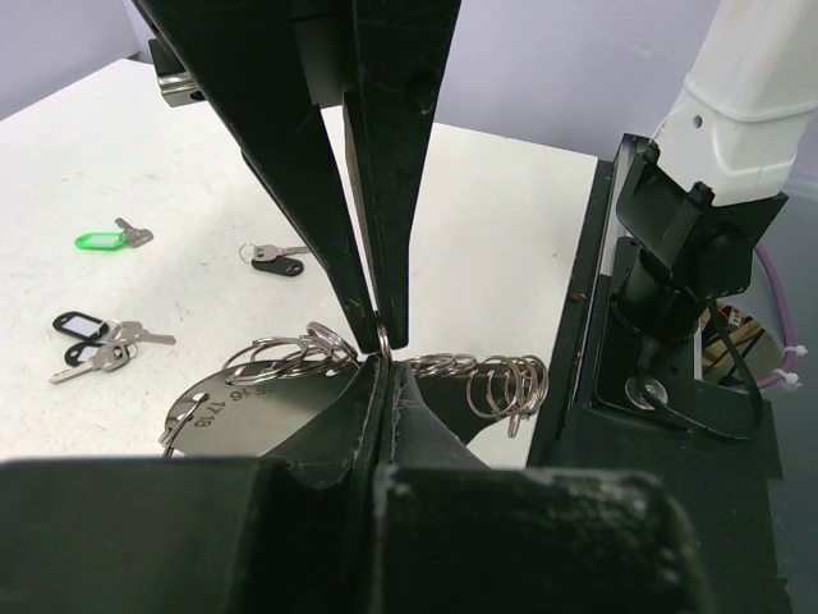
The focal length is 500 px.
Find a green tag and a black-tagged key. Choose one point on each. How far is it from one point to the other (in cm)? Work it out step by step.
Green tag: pixel (109, 242), depth ~ 46.1 cm
Black-tagged key: pixel (288, 267), depth ~ 44.7 cm
Gap across the image ~ 17.2 cm
Depth gap = 46.1 - 44.7 = 1.4 cm
Distance = sqrt(gap across the image**2 + depth gap**2) = sqrt(17.2**2 + 1.4**2) = 17.3 cm
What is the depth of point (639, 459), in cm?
33.6
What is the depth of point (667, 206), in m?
0.314
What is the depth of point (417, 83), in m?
0.101
